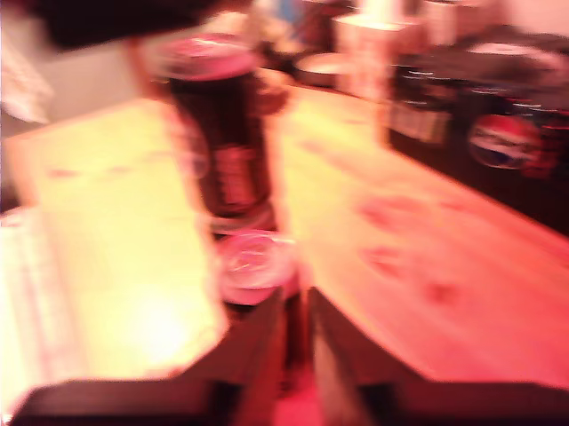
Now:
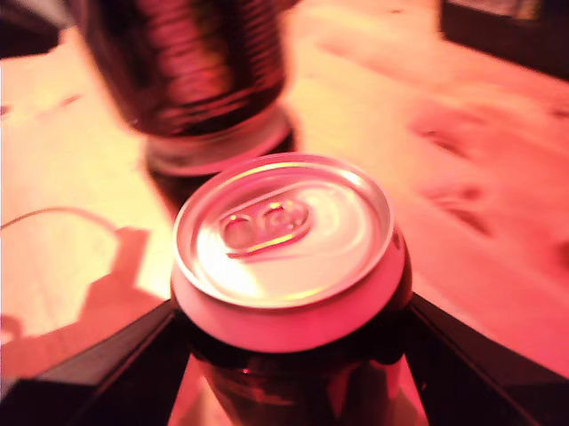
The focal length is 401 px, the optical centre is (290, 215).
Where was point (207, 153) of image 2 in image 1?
[232, 223]
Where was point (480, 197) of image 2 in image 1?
[389, 256]
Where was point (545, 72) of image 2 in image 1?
[447, 177]
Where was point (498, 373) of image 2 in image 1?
on the gripper
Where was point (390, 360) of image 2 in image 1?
on the gripper
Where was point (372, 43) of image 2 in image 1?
[338, 146]
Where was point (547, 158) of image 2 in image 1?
[434, 234]
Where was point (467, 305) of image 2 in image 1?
[370, 317]
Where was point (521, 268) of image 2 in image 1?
[404, 298]
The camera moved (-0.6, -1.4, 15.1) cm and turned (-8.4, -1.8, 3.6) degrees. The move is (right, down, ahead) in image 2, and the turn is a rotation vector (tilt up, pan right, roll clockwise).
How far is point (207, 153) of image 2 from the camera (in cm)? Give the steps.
Match in image 1: (232, 223)
Lens distortion: small
Without the rotation = (232, 223) rotated by (8.4, 1.8, -3.6) degrees = (243, 167)
Shift in x = 243 - 207 = 36 px
Pixels from centre = 243 - 290 = -47 px
Depth = (focal length * move right - pixels from centre * move ahead) / shift = (401 * (-0.6) - (-47) * 15.1) / 36 = (-240.6 - (-709.7)) / 36 = 469.1 / 36 = 13.0 cm
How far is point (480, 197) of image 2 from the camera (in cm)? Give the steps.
Match in image 1: (389, 256)
Lens distortion: small
Without the rotation = (389, 256) rotated by (8.4, 1.8, -3.6) degrees = (403, 190)
Shift in x = 403 - 480 = -77 px
Pixels from centre = 403 - 290 = 113 px
Depth = (focal length * move right - pixels from centre * move ahead) / shift = (401 * (-0.6) - 113 * 15.1) / (-77) = (-240.6 - 1706.3) / (-77) = -1946.9 / (-77) = 25.3 cm
